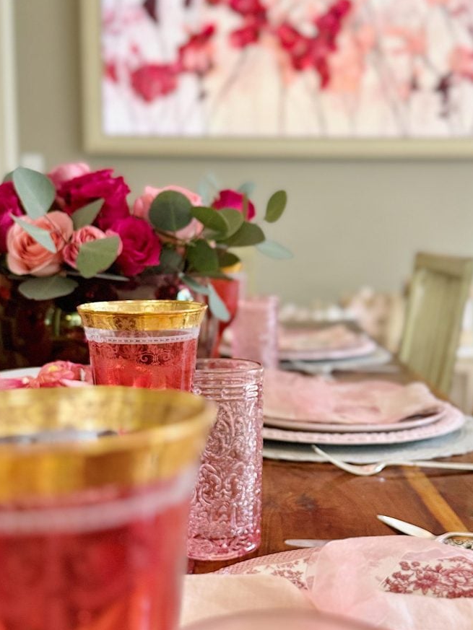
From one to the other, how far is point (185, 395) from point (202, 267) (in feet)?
2.32

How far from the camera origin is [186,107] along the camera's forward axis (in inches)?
121

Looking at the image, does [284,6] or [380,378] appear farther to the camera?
[284,6]

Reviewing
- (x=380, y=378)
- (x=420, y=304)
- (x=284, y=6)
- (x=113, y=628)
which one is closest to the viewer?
(x=113, y=628)

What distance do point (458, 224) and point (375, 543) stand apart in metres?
2.79

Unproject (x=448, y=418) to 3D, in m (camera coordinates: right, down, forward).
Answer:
(0.26, 0.12, 0.98)

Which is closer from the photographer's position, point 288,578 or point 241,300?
point 288,578

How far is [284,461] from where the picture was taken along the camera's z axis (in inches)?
33.9

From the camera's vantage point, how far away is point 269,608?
1.46 ft

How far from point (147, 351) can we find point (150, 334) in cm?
1

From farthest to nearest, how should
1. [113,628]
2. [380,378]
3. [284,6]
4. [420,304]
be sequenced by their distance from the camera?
[284,6] → [420,304] → [380,378] → [113,628]

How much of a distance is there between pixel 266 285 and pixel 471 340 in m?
0.79

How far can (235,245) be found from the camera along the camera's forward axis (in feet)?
3.30

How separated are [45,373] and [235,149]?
2483mm

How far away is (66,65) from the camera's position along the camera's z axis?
3.09m

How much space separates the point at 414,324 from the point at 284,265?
988 mm

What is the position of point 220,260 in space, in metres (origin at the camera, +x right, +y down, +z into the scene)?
(-0.02, -0.07, 1.06)

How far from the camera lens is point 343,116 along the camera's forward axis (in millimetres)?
3083

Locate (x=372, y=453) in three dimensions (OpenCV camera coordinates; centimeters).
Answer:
(15, 15, 89)

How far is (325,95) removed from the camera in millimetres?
3078

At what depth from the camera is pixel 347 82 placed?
3.08 meters

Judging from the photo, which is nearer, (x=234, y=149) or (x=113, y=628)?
(x=113, y=628)

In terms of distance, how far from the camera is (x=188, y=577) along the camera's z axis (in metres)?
0.47
